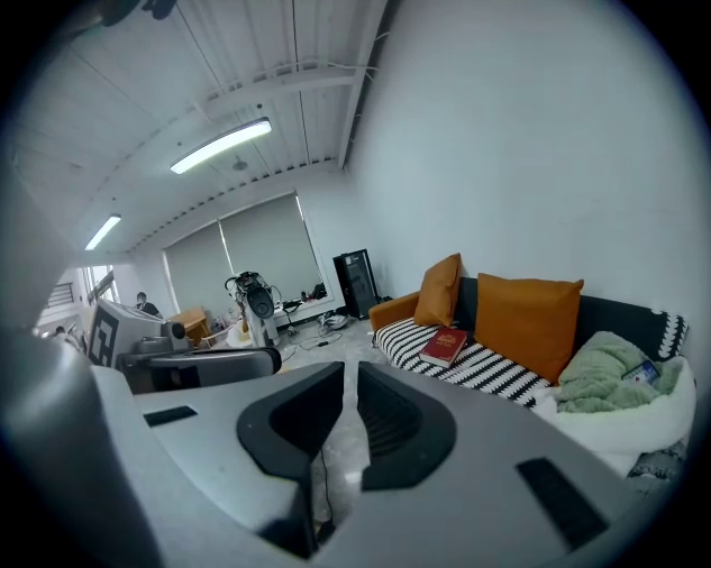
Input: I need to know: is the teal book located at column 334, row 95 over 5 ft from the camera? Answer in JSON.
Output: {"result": null}
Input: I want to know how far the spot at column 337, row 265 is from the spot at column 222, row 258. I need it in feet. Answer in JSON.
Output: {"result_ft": 7.9}
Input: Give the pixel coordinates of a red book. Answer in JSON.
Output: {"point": [445, 346]}
